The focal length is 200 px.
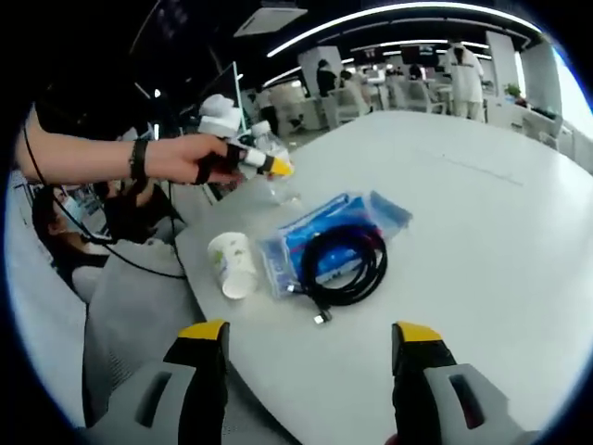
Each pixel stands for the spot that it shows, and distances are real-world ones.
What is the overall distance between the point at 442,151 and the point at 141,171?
2.110ft

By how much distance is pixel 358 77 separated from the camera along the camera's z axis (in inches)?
85.96

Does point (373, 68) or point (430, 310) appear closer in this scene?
point (430, 310)

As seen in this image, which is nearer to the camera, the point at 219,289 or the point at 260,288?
the point at 260,288

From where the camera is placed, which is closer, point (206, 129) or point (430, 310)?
point (430, 310)

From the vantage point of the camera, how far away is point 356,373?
148 millimetres

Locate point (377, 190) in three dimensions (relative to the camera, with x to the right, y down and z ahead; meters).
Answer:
(0.139, -0.078, 0.357)

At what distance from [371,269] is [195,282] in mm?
304

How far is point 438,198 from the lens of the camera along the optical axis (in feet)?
0.938

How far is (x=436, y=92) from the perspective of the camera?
1.858 m

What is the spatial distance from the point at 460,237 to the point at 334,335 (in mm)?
217

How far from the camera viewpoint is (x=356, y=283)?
20.7 cm

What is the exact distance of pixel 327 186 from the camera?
42.1cm

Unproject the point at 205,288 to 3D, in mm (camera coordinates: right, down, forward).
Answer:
(-174, 101, 298)

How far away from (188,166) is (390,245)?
0.310 m

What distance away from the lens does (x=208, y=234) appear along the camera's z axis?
1.432 ft

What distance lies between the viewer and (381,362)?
148 mm

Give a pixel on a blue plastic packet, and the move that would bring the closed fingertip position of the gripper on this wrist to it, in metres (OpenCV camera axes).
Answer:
(305, 231), offset (-0.012, -0.054, 0.138)

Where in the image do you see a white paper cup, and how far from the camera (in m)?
(232, 264), 0.242 m
